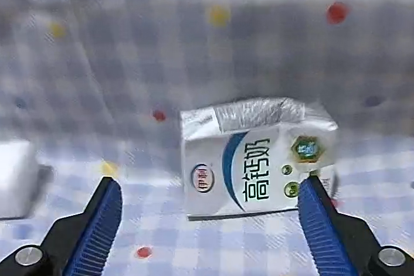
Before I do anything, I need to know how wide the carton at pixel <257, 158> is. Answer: 104 mm
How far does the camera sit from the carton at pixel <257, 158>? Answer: 235 mm
